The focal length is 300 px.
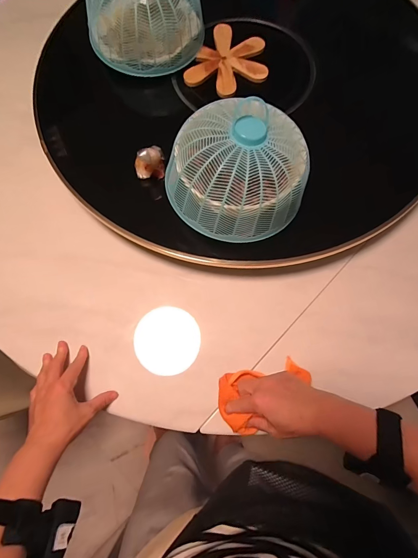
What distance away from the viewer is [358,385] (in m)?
0.463

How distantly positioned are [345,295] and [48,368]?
1.590ft

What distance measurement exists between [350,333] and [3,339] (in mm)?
565

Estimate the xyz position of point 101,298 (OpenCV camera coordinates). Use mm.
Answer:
(-185, 33, 514)

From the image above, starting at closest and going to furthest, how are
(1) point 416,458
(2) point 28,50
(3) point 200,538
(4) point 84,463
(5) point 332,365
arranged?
(1) point 416,458 → (3) point 200,538 → (5) point 332,365 → (2) point 28,50 → (4) point 84,463

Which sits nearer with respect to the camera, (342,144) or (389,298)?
(389,298)

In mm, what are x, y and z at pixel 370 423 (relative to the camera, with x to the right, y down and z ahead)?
(174, 156, 321)

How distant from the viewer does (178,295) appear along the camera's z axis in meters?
0.529

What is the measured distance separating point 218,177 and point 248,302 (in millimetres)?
224

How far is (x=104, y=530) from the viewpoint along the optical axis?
3.408 feet

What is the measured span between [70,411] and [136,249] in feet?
0.889

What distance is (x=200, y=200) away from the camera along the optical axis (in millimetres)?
397

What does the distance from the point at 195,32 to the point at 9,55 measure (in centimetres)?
42.6

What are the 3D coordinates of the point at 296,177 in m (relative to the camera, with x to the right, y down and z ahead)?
(0.117, -0.136, 0.399)

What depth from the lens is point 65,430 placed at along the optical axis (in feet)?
1.220

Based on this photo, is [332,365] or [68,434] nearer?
[68,434]

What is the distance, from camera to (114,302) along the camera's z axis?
1.684ft

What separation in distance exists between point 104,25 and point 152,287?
0.468m

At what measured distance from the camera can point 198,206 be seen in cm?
40.8

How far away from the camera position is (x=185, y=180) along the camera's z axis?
39.8cm

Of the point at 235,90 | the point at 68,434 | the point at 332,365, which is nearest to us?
the point at 68,434

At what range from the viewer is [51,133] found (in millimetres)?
530
